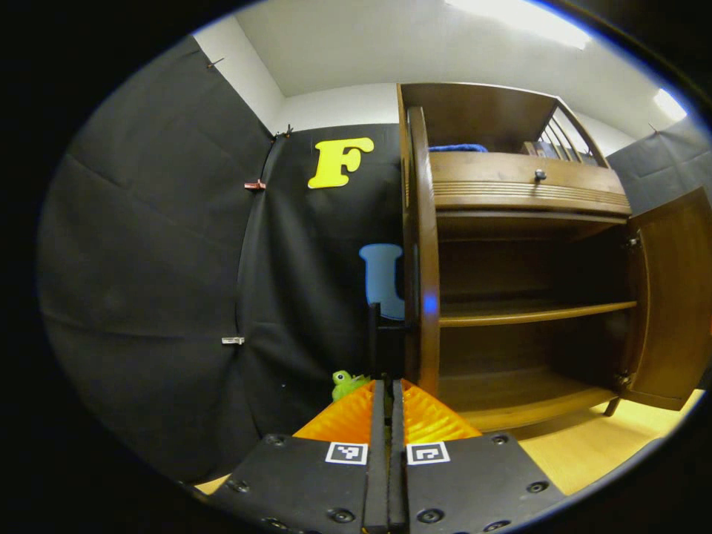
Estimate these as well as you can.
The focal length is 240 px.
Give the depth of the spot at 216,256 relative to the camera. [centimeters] 77.9 cm.
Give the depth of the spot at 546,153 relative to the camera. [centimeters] 58.0 cm.
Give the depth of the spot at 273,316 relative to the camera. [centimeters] 87.3 cm.
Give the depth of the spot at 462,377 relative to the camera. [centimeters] 72.3 cm.
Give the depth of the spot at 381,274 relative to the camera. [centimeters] 86.9 cm.
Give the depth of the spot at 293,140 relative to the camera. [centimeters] 105.9 cm.
